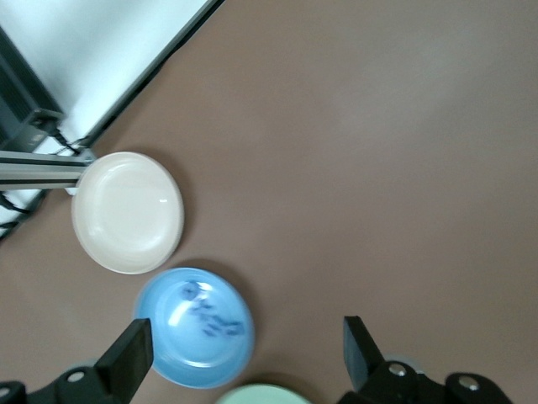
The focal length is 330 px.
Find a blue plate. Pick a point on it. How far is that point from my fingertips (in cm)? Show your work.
Where the fingertips would meet: at (249, 321), depth ~ 16.4 cm
Blue plate: at (203, 327), depth ~ 53.2 cm
Forward = object depth - fingertip depth = 53.2 - 16.4 = 36.8 cm
Right of the fingertips ~ -10.0 cm
Down from the fingertips ~ 14.4 cm
Straight-line distance = sqrt(forward**2 + right**2 + down**2) = sqrt(36.8**2 + (-10.0)**2 + 14.4**2) = 40.8 cm
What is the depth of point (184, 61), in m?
0.50
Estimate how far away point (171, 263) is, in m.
0.54
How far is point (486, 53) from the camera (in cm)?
41.5
